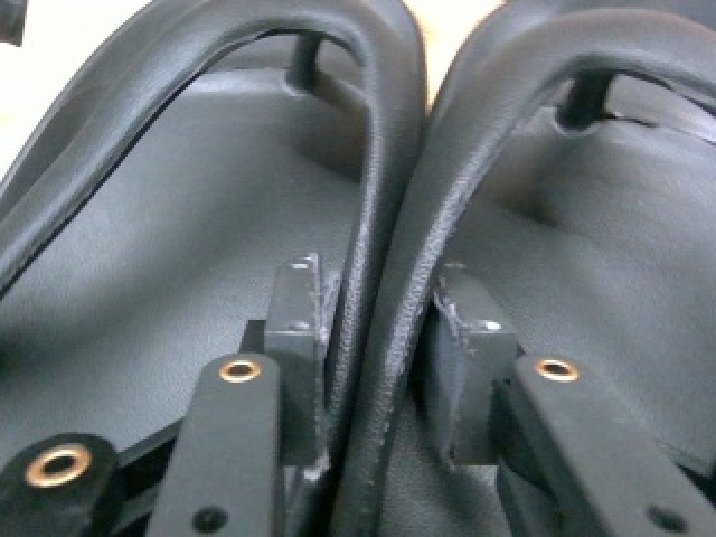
- What's the distance to the point at [365, 236] from the camera position?
[A] 9 centimetres [B] 38 centimetres [C] 15 centimetres [D] 24 centimetres
- A
- What's the distance to the point at [175, 180] from the camera position?
[A] 28 centimetres [B] 17 centimetres
- B
- What's the distance to the point at [661, 325] from the camera position?
[A] 13 centimetres [B] 24 centimetres
- A
- What's the distance to the point at [10, 90] from the camera position?
[A] 34 centimetres [B] 23 centimetres [C] 49 centimetres [D] 70 centimetres
- B
